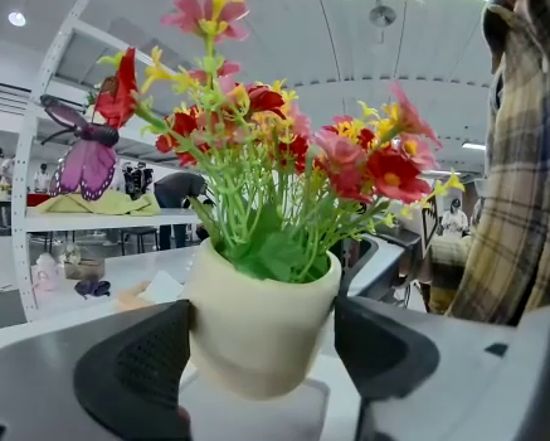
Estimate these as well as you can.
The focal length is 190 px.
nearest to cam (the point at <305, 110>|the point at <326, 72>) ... The point at <326, 72>
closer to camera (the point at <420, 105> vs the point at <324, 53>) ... The point at <324, 53>
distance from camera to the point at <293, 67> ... 220 cm
